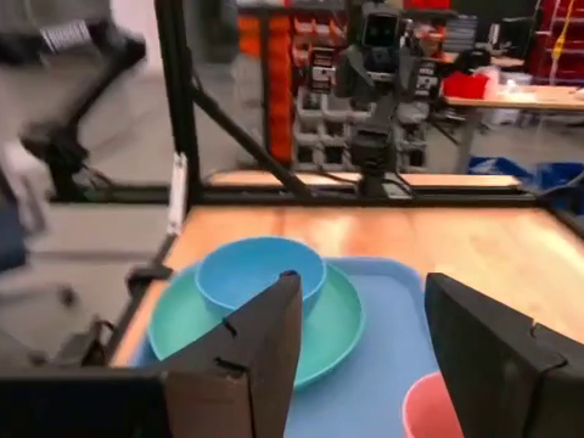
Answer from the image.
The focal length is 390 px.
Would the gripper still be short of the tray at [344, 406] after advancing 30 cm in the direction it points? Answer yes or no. no
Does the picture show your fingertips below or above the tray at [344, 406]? above
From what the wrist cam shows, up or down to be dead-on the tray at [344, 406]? down
